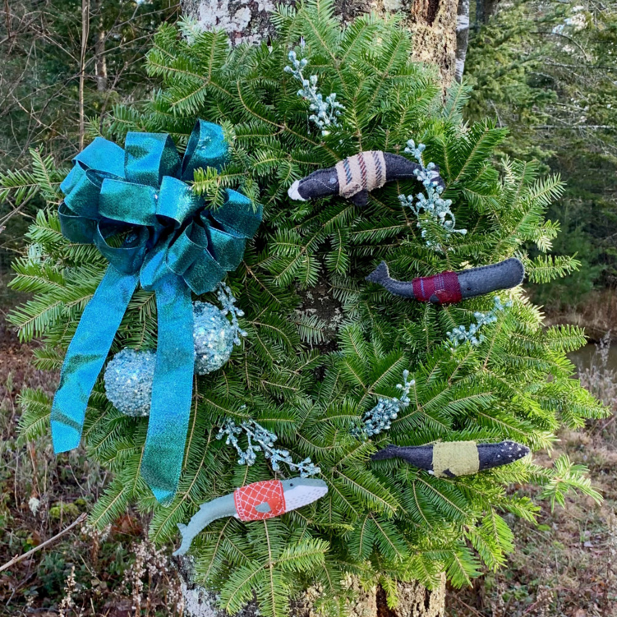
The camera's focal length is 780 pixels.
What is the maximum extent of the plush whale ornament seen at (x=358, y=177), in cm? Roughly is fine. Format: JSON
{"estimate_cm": 17}
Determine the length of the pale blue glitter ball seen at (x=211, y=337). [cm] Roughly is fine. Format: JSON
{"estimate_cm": 8}
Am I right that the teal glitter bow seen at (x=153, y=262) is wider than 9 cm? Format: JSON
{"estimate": true}
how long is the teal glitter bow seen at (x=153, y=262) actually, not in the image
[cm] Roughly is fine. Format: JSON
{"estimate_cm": 40}
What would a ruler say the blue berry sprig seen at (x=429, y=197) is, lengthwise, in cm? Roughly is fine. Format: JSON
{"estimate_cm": 13}
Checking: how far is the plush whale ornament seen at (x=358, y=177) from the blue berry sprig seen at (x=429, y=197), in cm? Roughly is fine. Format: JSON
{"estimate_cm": 9}
